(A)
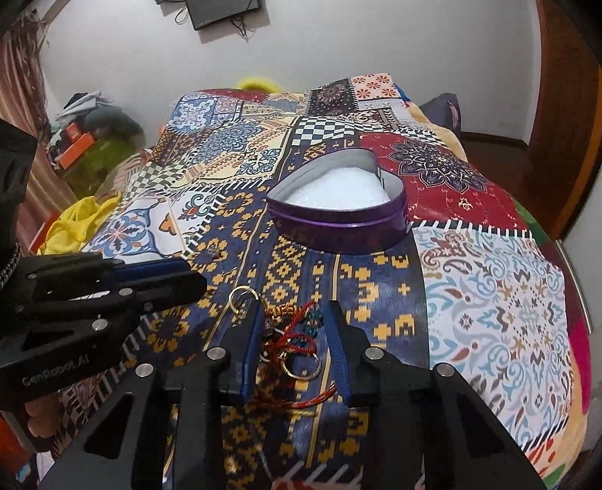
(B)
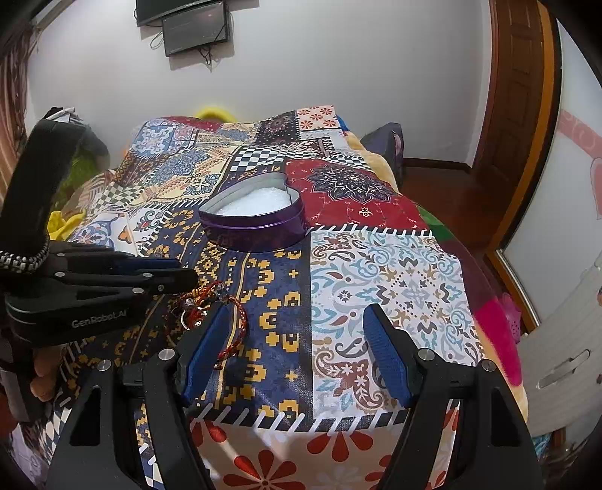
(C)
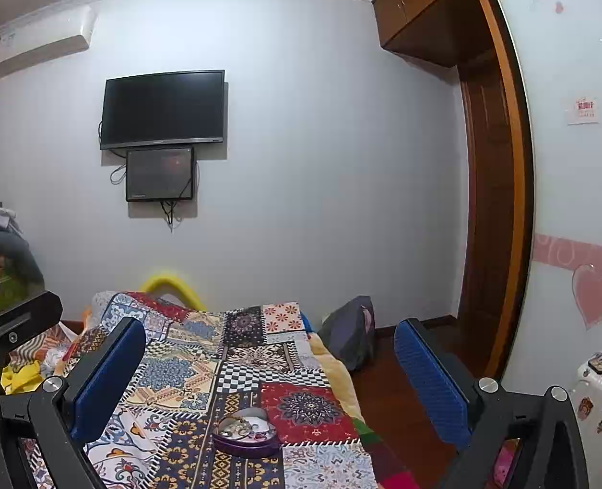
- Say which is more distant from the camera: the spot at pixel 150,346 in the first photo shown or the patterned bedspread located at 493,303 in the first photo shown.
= spot at pixel 150,346 in the first photo shown
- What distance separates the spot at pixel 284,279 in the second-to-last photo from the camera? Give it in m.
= 0.16
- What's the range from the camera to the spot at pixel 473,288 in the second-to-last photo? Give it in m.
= 0.15
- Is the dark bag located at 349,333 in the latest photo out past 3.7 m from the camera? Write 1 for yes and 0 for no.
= 0
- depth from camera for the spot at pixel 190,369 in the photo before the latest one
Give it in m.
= 0.07
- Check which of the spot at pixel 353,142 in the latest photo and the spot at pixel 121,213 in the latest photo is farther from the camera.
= spot at pixel 353,142 in the latest photo
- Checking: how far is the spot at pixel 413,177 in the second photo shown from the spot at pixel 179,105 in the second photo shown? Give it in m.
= 1.71
